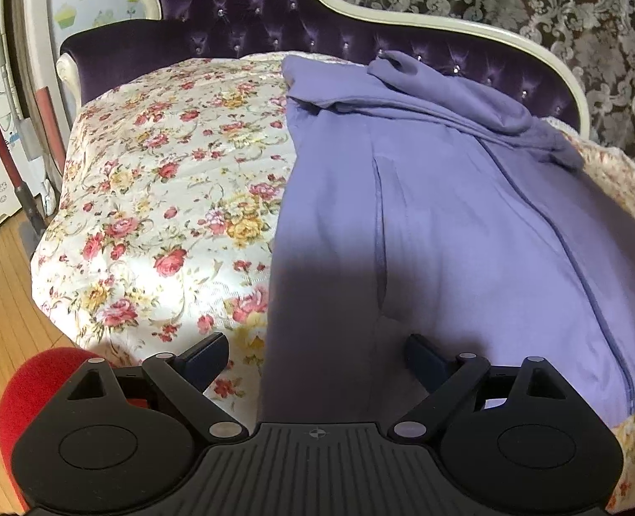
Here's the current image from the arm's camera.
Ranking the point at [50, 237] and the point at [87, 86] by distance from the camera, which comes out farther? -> point at [87, 86]
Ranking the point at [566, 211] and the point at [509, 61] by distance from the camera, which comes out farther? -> point at [509, 61]
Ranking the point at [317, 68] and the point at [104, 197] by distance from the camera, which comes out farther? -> point at [317, 68]
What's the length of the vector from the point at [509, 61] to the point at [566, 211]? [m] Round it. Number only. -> 0.59
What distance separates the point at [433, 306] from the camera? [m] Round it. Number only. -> 0.15
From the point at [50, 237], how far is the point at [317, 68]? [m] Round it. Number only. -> 0.35
